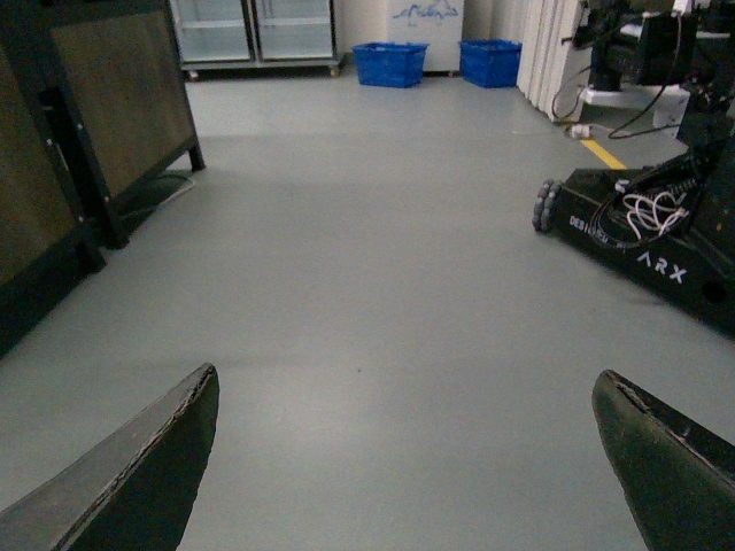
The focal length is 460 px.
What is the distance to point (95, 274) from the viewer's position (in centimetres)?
116.8

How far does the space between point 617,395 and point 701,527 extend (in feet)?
0.082

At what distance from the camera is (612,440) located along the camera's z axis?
3.60 inches

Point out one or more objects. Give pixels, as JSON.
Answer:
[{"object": "dark cabinet", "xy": [99, 116]}]

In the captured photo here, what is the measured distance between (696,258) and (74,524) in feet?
3.577

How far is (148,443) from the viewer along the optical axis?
7.2 cm

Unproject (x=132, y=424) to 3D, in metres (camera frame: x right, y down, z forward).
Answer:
(-0.039, 0.023, 0.074)

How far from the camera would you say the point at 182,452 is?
0.081m

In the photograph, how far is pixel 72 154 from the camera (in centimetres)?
116.8

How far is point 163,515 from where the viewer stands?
7.8 cm

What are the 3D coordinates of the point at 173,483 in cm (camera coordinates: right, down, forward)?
(-3.4, 3.6, 8.0)

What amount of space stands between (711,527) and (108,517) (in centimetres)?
8.9

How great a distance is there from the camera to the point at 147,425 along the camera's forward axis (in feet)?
0.252

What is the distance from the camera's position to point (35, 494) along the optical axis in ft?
0.204
